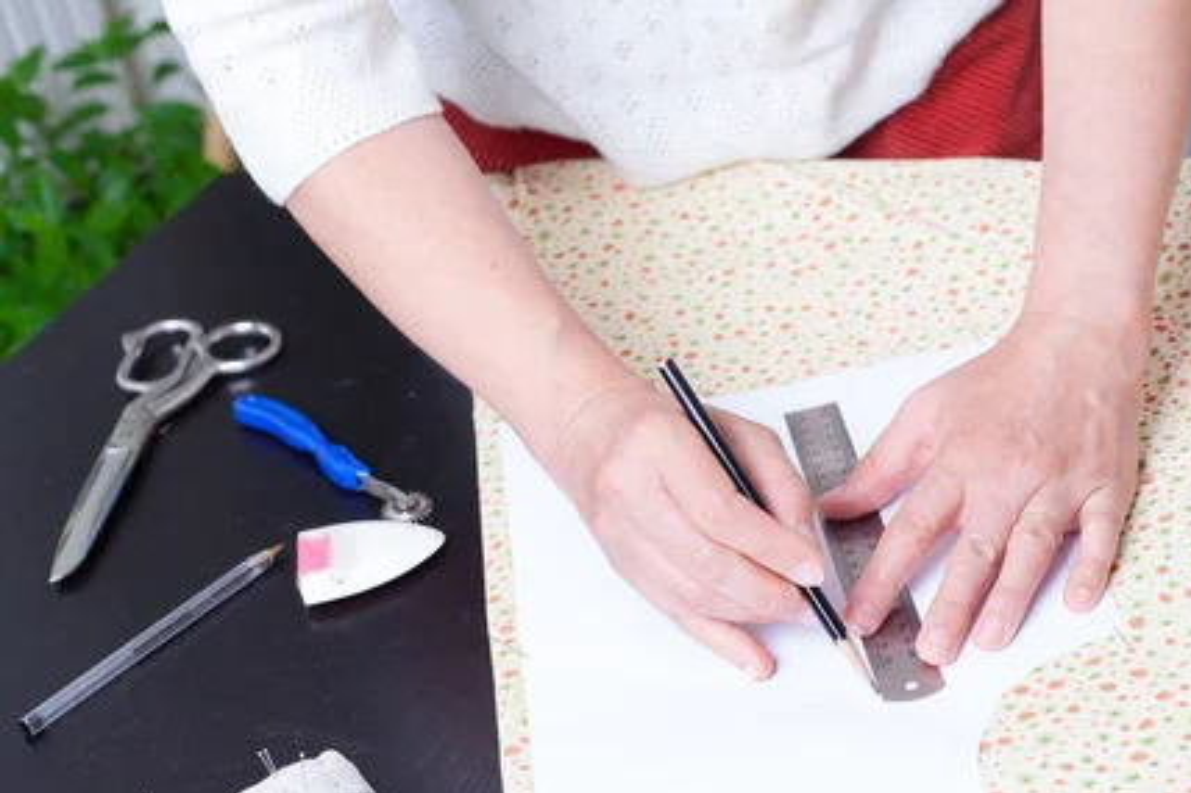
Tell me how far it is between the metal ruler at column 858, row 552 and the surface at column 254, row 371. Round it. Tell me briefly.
Somewhere around 0.3 meters.
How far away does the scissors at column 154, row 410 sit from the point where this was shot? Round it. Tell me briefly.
1.4 meters.
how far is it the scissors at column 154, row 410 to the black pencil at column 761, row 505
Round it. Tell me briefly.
Around 0.3 meters.
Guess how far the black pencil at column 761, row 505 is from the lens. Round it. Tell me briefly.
About 1.3 meters from the camera.
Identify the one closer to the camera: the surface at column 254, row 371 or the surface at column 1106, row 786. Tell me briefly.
The surface at column 1106, row 786 is in front.
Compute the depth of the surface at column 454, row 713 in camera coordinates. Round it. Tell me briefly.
That's 1.2 meters.
